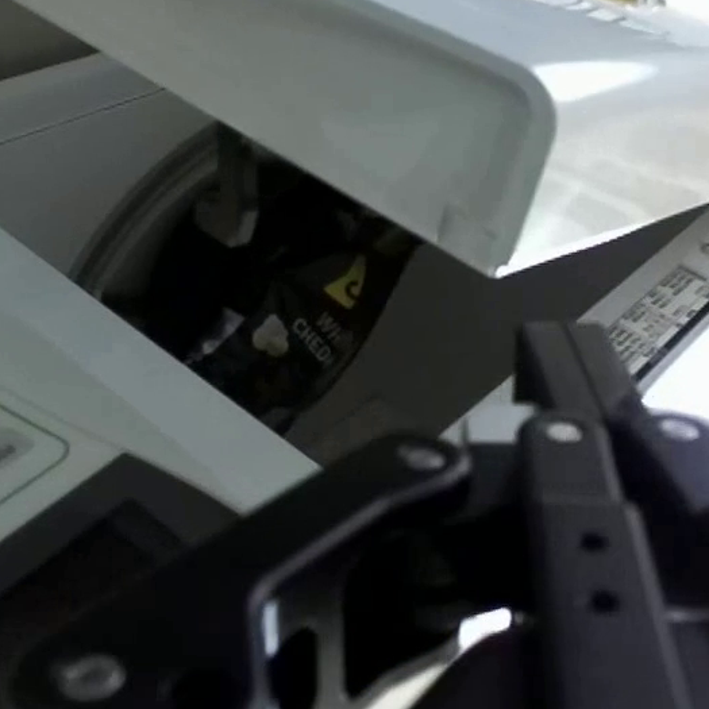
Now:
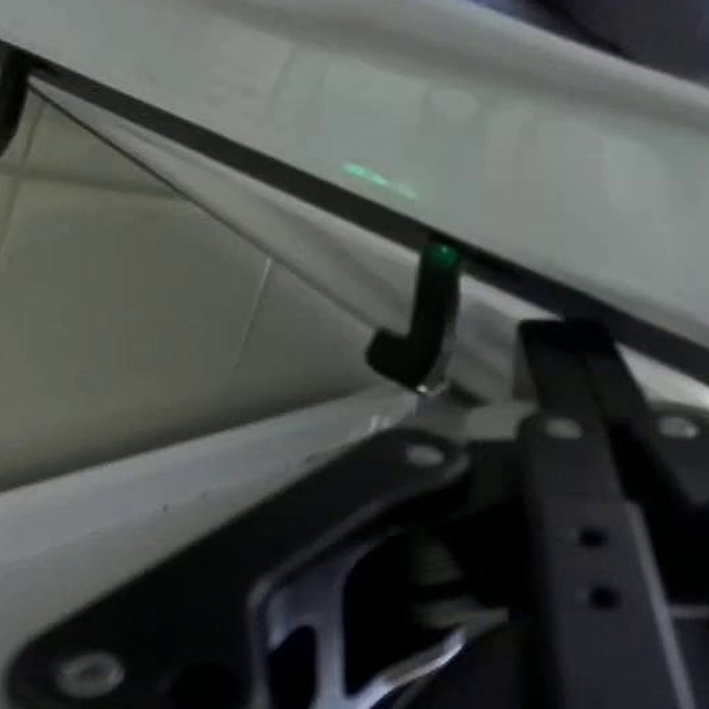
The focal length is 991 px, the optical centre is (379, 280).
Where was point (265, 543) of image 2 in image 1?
on the gripper
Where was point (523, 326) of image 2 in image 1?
moved
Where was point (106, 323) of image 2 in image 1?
out of view
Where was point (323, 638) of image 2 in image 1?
on the gripper
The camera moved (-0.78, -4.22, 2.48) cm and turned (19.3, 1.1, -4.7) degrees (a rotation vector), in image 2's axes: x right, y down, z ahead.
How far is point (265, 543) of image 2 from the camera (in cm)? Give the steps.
Match in image 1: it moves with the camera, so can't triangulate
Depth by eye ≈ 10.3 cm
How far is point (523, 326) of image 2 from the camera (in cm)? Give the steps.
Match in image 1: it moved, so can't triangulate
Depth by eye ≈ 16.3 cm
